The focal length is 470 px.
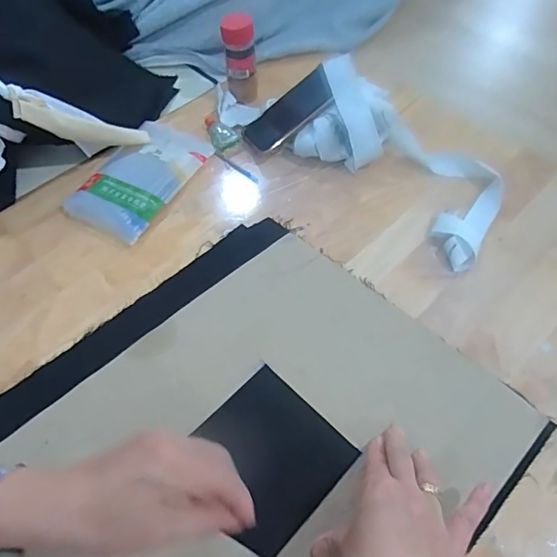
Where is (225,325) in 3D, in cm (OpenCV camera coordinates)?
(-5.2, 4.6, 46.3)

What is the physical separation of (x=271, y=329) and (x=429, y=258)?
192mm

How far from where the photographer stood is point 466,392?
0.418m

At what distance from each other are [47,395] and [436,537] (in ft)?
1.124

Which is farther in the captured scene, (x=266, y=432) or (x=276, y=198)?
(x=276, y=198)

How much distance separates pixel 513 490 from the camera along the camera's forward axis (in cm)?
38.1

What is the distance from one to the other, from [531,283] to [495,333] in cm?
7.4

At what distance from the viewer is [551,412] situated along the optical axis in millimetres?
416

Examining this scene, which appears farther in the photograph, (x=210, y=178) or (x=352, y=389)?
(x=210, y=178)

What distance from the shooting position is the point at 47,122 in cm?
54.7

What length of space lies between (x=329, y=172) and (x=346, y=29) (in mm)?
308

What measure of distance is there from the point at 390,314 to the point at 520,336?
0.127 meters

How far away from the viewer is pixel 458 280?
1.617 feet

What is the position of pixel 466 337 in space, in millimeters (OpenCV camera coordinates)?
(184, 58, 460)

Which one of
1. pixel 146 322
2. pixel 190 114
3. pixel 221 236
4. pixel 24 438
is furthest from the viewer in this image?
pixel 190 114

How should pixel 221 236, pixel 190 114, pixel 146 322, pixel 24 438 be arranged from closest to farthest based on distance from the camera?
pixel 24 438
pixel 146 322
pixel 221 236
pixel 190 114

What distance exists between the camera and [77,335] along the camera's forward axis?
473 mm

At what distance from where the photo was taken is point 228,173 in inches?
23.29

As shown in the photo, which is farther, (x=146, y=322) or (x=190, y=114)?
(x=190, y=114)

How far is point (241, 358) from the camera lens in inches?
17.51

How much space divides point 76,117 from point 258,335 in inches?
13.69

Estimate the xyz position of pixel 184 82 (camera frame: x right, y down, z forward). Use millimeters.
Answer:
(-140, -293, 705)

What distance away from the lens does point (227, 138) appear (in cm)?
61.1
